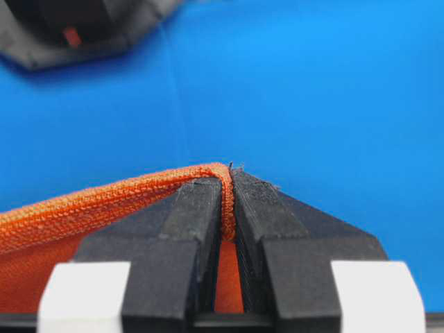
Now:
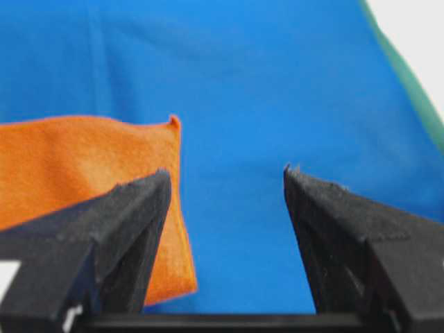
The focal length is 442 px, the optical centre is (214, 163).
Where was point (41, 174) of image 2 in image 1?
out of view
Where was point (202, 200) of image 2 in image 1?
out of view
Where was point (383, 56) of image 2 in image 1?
out of view
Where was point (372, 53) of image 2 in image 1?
out of view
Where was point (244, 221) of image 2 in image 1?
out of view
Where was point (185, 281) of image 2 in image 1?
out of view
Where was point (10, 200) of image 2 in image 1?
out of view
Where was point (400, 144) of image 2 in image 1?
out of view
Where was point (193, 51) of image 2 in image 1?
hidden
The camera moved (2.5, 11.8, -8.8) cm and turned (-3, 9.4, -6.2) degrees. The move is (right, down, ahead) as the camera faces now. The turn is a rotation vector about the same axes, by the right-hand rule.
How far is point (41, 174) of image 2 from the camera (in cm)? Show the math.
Match in image 1: out of view, so can't triangulate
Depth by eye ≈ 29.4 cm
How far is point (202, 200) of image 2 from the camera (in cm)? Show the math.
Match in image 1: out of view, so can't triangulate
Depth by eye ≈ 31.5 cm
